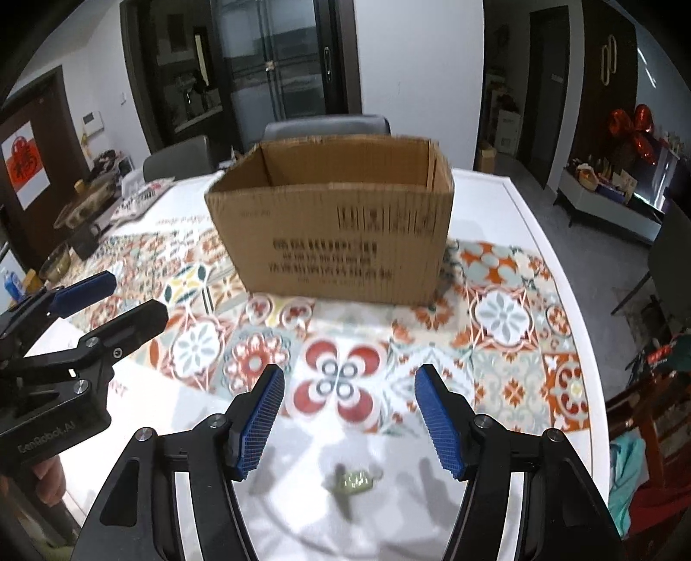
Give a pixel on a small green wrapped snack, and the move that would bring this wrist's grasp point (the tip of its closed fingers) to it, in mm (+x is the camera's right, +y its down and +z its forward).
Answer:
(352, 478), offset (2, 119, 62)

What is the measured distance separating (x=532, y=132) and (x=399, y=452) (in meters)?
3.477

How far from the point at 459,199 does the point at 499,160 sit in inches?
114.06

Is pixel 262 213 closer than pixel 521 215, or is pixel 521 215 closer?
pixel 262 213

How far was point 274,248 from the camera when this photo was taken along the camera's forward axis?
0.261 meters

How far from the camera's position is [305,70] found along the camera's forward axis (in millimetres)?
1026

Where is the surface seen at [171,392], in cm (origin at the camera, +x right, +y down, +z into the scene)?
(-21.0, 11.2, 24.8)

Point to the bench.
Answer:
(497, 203)

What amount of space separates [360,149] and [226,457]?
0.336 metres

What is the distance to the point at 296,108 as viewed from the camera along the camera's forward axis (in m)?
1.217

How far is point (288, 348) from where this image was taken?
28.2 cm

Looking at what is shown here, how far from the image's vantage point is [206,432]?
0.227 ft

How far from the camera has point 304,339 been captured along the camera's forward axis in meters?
0.288

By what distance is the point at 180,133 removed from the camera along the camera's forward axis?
1.530 m

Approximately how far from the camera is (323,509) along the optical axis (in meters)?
0.174

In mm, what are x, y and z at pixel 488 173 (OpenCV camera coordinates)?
(773, -691, 1219)

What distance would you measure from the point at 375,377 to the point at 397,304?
9.2cm

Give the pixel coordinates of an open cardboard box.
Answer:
(337, 229)

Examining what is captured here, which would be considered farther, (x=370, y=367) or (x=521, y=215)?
(x=521, y=215)

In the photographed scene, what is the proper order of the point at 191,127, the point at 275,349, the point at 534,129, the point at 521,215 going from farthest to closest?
the point at 534,129, the point at 191,127, the point at 521,215, the point at 275,349
